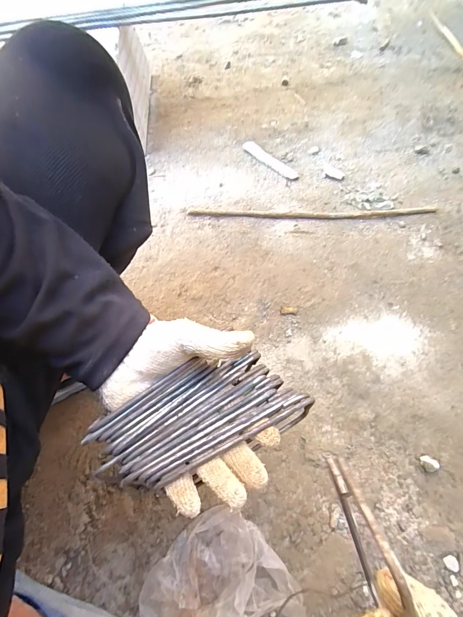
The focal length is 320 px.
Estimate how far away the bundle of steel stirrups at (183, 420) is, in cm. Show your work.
Endpoints: (97, 474), (269, 369)
Physical size: about 16.8 cm
Size in the image = sqrt((269 - 97)^2 + (474 - 369)^2) = 202 px
Depth = focal length * physical size / size in the image = 320 * 16.8 / 202 = 26.6 cm
